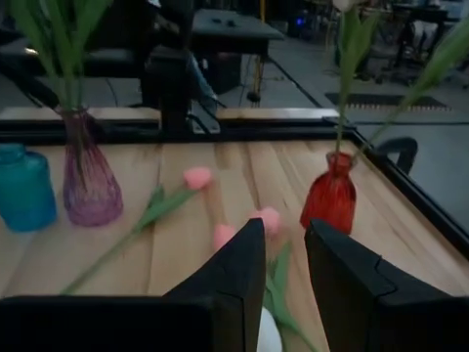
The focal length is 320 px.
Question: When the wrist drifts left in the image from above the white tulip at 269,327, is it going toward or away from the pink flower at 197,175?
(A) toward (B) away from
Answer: (A) toward

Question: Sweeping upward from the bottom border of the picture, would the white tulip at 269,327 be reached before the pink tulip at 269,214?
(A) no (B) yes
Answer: (B) yes

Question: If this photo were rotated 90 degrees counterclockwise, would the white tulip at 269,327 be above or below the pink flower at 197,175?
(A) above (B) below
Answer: (A) above

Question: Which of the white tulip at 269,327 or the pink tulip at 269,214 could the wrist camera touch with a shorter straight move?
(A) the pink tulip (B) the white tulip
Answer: (B) the white tulip

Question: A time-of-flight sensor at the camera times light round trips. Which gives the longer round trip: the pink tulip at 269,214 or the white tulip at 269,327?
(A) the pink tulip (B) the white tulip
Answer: (A) the pink tulip

